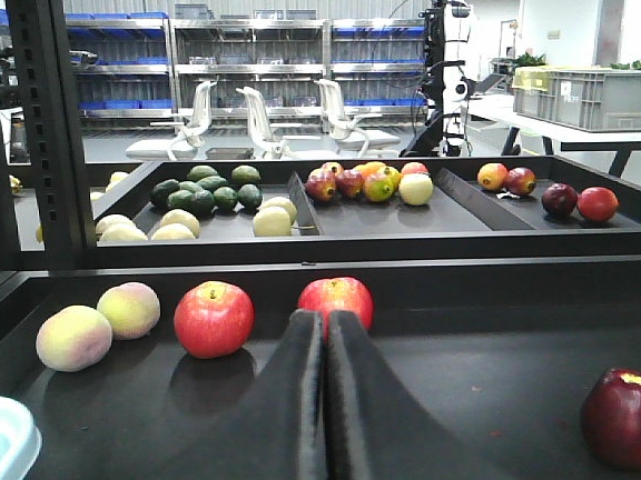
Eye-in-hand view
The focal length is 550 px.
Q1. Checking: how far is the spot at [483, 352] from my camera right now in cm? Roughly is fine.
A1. 71

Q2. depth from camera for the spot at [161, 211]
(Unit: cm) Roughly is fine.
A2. 131

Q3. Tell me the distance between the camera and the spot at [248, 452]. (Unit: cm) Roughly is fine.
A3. 7

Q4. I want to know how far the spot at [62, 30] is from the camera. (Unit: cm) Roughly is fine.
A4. 76

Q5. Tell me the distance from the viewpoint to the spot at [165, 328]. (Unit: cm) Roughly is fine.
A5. 78

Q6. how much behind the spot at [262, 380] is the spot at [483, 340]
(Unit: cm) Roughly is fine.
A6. 65

